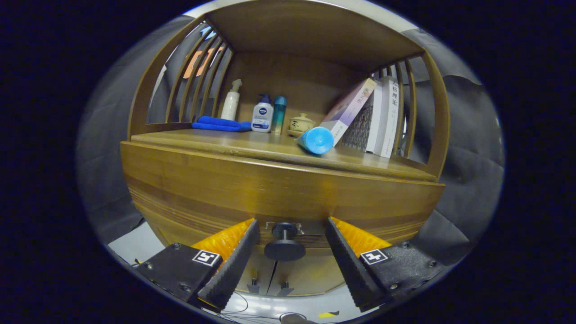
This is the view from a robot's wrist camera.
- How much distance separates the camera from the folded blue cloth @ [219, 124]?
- It's roughly 30.6 cm from the lens.
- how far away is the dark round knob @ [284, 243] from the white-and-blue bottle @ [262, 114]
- They're about 39.4 cm apart.
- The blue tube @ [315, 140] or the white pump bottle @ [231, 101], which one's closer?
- The blue tube sits closer.
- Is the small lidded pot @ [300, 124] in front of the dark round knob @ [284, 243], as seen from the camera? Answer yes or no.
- No.
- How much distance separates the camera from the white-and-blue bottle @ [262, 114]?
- I'd estimate 39.8 cm.
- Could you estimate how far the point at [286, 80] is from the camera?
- Close to 41.2 cm.
